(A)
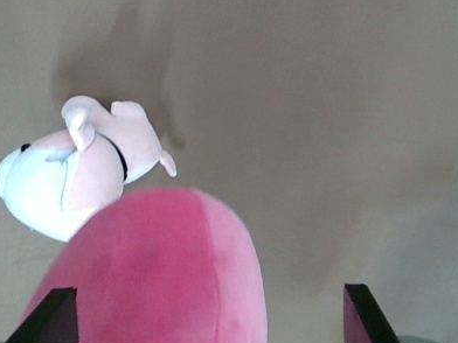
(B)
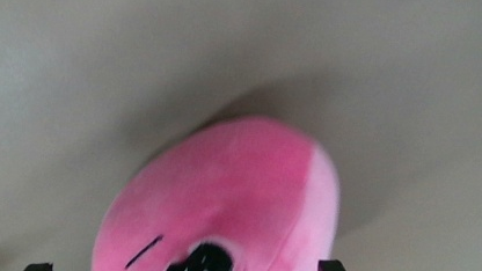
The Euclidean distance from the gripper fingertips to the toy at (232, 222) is 7.6 centimetres.
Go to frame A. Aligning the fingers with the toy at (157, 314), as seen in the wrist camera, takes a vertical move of 2.9 centimetres down.
